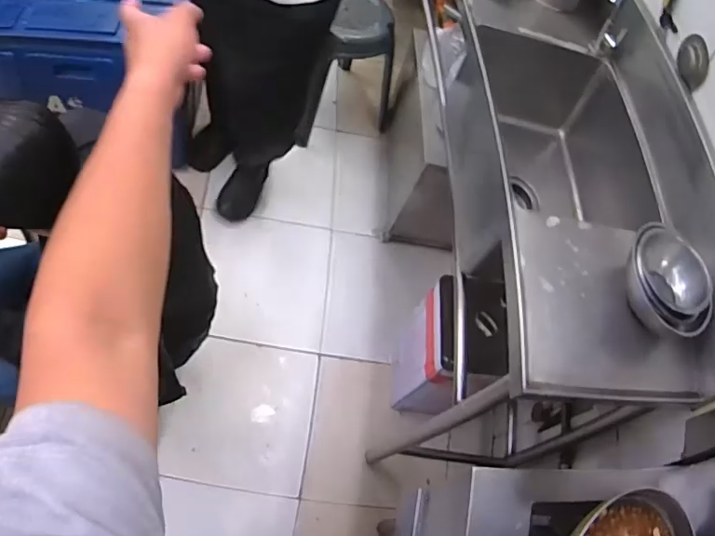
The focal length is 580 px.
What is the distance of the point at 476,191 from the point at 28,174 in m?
0.797

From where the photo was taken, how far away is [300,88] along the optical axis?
131.4 cm

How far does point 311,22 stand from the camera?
1161 mm

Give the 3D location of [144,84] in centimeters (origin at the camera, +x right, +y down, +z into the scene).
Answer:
(-17.2, -15.4, 43.4)

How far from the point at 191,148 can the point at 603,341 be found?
55.40 inches

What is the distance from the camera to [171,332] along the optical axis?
40.96 inches

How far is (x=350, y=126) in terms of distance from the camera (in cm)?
214.9

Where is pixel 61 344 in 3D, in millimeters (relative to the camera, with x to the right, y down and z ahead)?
(-166, 47, 294)

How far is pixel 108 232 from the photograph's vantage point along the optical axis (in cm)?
34.4

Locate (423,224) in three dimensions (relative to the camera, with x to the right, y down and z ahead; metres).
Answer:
(0.186, -0.117, 1.602)

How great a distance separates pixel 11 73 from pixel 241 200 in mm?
798

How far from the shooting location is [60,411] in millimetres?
249

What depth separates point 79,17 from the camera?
131.7 centimetres

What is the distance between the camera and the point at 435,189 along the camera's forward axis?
1480 mm

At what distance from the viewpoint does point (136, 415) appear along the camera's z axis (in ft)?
0.984

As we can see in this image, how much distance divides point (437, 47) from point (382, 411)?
1.016 meters
